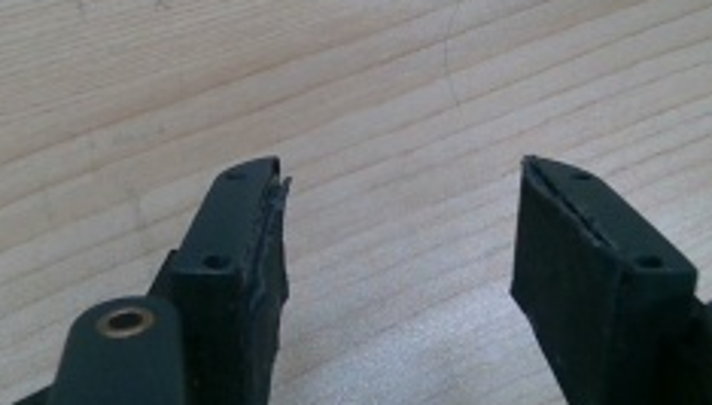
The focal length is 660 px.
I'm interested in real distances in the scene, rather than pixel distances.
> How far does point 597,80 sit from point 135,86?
12.0 centimeters
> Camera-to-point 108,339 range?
6.7 centimeters
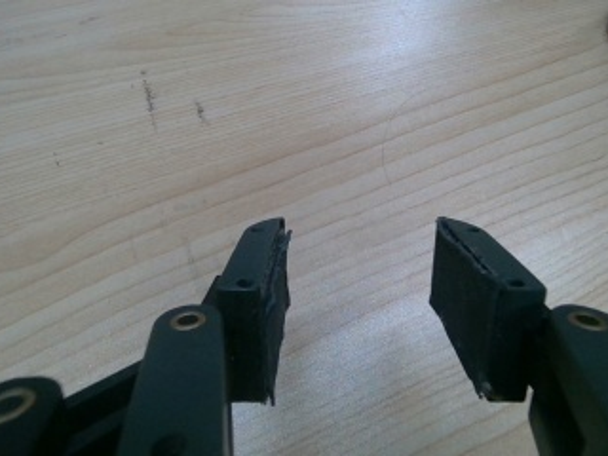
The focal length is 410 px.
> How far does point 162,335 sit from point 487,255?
6.3 centimeters
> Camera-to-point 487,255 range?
8.2 centimeters
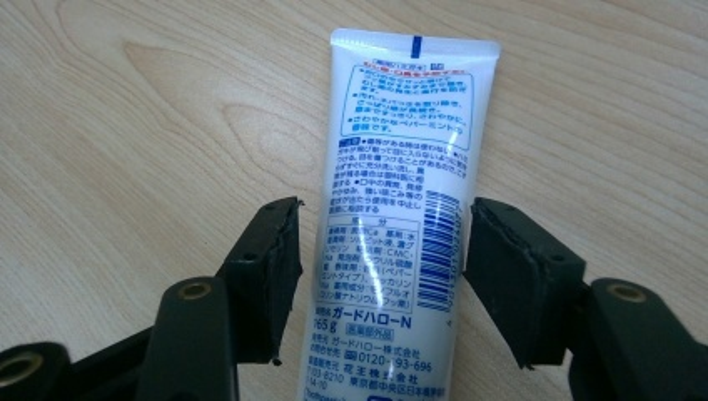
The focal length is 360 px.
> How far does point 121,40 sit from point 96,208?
7.4 centimeters
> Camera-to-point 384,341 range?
8.8 centimeters
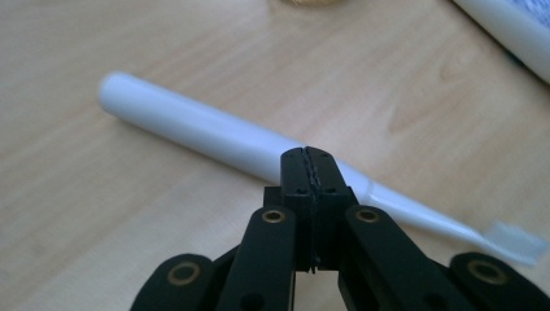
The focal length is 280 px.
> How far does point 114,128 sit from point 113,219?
5.2 centimeters
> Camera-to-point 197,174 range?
15.1 centimeters
